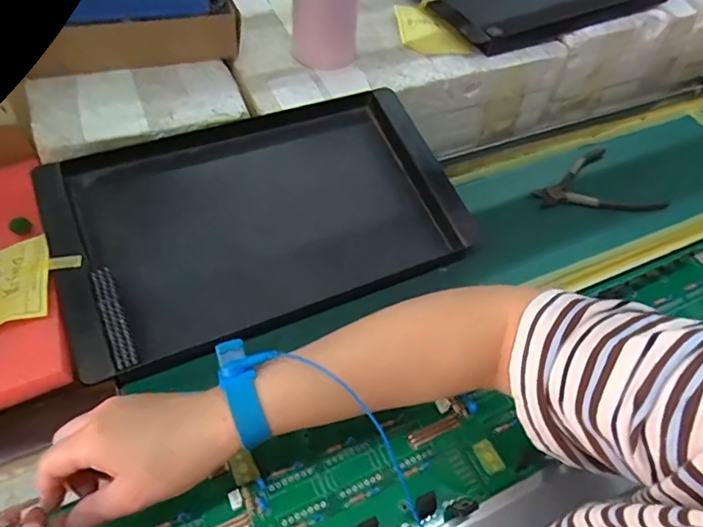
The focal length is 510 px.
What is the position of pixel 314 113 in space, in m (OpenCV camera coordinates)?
(-0.042, -0.169, 0.571)

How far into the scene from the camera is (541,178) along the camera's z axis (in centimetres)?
61.6

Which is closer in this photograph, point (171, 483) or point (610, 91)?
point (171, 483)

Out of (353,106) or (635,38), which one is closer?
(353,106)

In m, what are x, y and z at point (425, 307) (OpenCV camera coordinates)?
(0.051, 0.030, 0.354)

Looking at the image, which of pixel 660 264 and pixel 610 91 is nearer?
pixel 660 264

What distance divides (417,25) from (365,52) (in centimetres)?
9.2

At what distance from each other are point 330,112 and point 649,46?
1.730 feet

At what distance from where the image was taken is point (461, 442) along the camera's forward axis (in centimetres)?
41.0

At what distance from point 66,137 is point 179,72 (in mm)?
149

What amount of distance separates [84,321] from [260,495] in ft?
0.647

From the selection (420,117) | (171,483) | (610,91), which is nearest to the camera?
(171,483)

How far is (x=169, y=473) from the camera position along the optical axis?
0.305m

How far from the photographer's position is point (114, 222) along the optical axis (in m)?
0.471

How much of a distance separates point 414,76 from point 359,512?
0.489 meters

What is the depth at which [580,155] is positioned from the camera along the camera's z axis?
2.087 ft

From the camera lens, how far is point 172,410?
1.016 feet

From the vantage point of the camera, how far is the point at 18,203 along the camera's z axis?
0.481 m

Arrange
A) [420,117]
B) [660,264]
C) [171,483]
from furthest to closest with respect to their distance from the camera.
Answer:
1. [420,117]
2. [660,264]
3. [171,483]

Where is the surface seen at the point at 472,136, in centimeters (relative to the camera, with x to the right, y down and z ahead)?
(17.5, -18.4, 73.5)

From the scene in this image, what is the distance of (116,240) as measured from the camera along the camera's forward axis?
464 millimetres

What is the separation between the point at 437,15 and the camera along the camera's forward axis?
691 millimetres

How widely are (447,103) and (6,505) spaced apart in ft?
2.021
